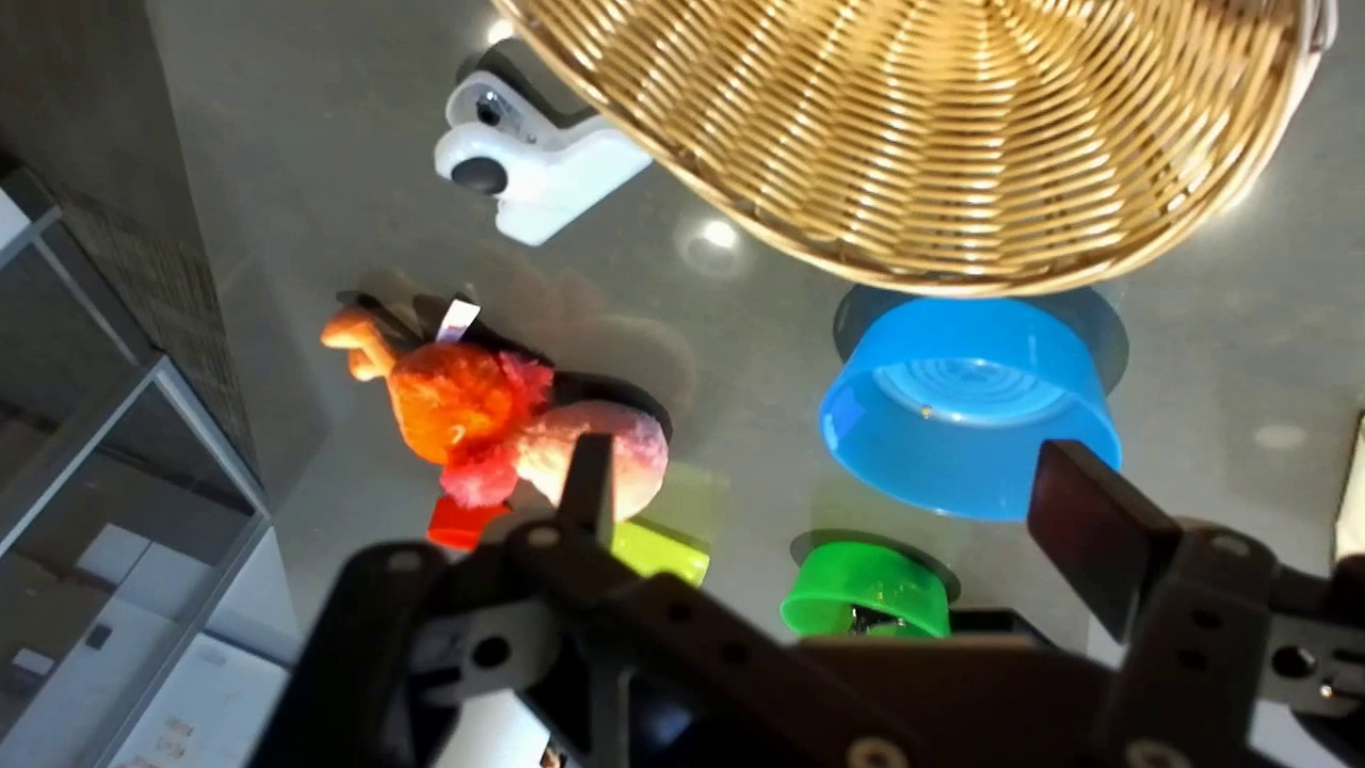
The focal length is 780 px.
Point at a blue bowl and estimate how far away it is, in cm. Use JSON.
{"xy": [968, 380], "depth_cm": 36.1}
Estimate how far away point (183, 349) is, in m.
3.203
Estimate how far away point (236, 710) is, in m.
4.019
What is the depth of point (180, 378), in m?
3.482
